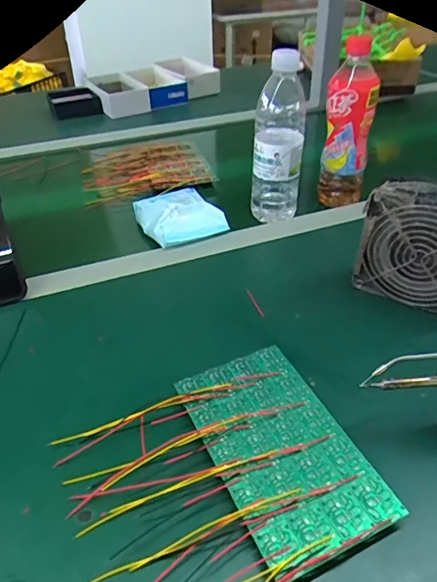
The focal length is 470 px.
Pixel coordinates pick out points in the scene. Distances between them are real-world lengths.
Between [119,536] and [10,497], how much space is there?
3.51 inches

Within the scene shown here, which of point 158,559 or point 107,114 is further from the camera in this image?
point 107,114

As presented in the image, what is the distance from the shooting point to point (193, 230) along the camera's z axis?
0.611 metres

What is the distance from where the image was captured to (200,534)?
314 mm

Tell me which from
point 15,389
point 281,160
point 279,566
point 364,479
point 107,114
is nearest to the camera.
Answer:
point 279,566

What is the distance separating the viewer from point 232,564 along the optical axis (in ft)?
0.999

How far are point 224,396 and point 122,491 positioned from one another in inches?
4.27

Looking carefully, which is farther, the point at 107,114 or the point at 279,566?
the point at 107,114

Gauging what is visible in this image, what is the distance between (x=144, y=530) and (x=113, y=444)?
0.075 m

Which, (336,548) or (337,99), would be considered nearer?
(336,548)

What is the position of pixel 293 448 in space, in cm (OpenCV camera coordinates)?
(5.7, 11.9, 35.5)

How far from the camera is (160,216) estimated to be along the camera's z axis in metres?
0.602

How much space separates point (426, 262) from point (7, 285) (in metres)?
0.436

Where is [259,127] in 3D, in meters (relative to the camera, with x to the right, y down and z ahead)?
(0.052, -0.206, 0.589)

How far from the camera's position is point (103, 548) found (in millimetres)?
315

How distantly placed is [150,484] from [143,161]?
587 millimetres

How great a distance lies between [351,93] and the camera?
584 millimetres

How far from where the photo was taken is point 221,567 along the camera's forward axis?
0.997ft

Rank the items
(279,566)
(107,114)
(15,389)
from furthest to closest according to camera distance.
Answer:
(107,114) → (15,389) → (279,566)

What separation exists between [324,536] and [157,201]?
0.447 metres

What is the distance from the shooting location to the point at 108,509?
334mm

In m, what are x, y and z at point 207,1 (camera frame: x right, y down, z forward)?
(-0.054, -1.387, 2.239)

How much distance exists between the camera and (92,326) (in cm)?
48.7
